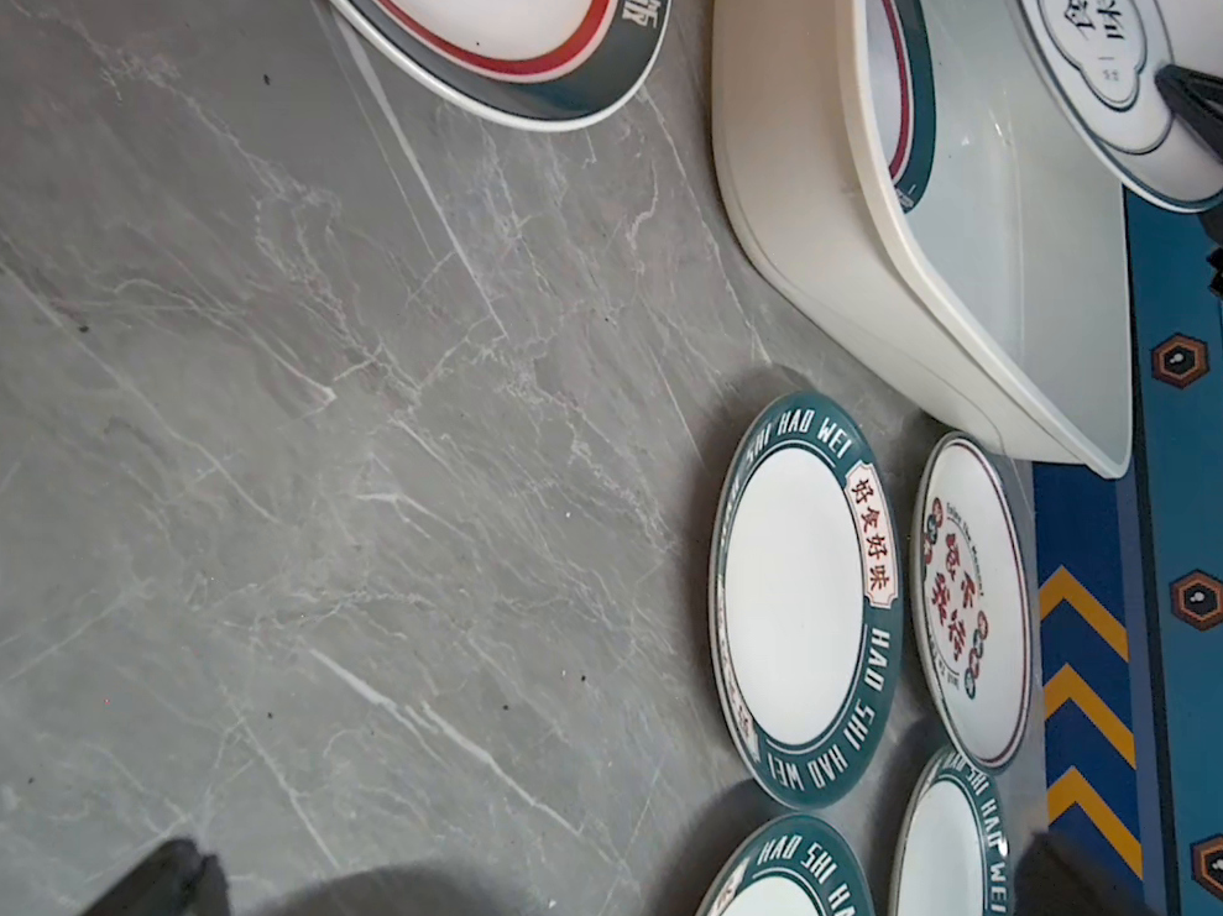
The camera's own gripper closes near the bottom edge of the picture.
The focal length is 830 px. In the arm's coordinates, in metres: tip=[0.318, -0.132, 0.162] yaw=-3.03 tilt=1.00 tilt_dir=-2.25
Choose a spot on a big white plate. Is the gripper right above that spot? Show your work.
Big white plate: at (808, 566)
Going straight down, the gripper lands at: (124, 730)
Error right in the picture: about 0.307 m
Error up in the picture: about 0.032 m
Picture right, in the arm's axes = (cos(yaw), sin(yaw)) = (cos(-3.03), sin(-3.03)) = (-0.994, -0.111)
Picture up, in the arm's axes = (-sin(yaw), cos(yaw)) = (0.111, -0.994)
Move = error right * picture right + error up * picture up = 0.307 * (-0.994, -0.111) + 0.032 * (0.111, -0.994) = (-0.302, -0.066) m
Goal = tip + move = (0.318, -0.132) + (-0.302, -0.066) = (0.016, -0.198) m
Length of the move = sqrt((-0.302)^2 + (-0.066)^2) = 0.309 m
Lined up (within 0.02 m)? 0.309 >= 0.02, so no
